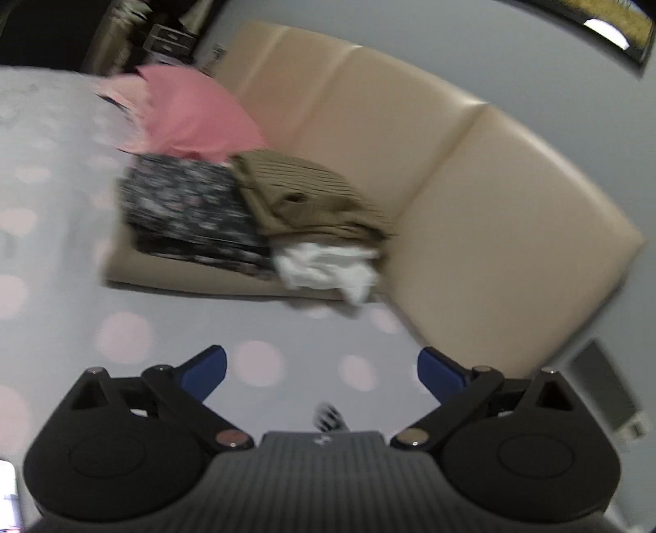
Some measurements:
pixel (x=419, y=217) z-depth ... 66.2 cm
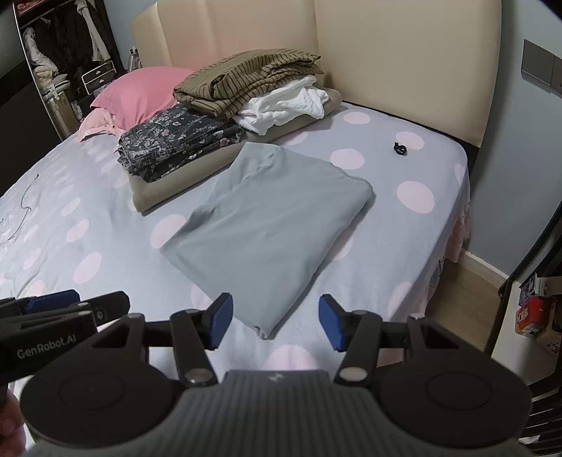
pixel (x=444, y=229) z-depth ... 36.4 cm
